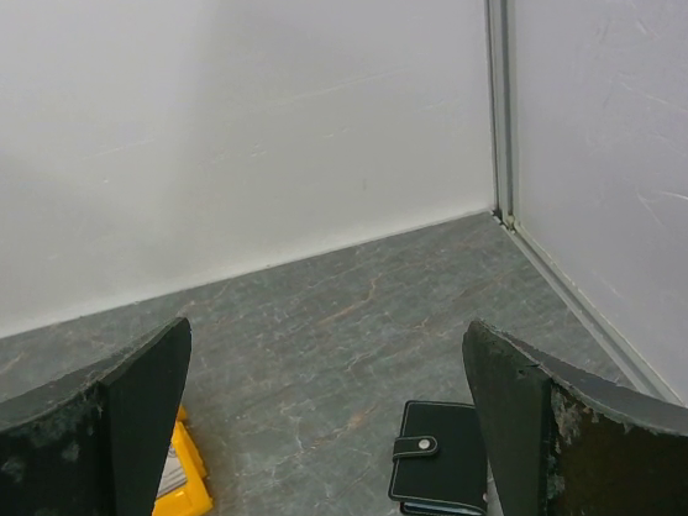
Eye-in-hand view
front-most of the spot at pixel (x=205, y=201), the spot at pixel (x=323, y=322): the spot at pixel (x=323, y=322)
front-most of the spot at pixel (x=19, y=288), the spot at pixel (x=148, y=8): the spot at pixel (x=148, y=8)
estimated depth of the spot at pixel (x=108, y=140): 67.5 centimetres
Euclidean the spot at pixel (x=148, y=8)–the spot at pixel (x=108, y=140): 18.6 centimetres
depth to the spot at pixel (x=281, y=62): 65.4 centimetres
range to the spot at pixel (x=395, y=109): 70.6 centimetres
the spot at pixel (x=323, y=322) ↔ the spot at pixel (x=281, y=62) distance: 35.3 centimetres
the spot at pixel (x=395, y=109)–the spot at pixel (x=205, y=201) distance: 31.6 centimetres
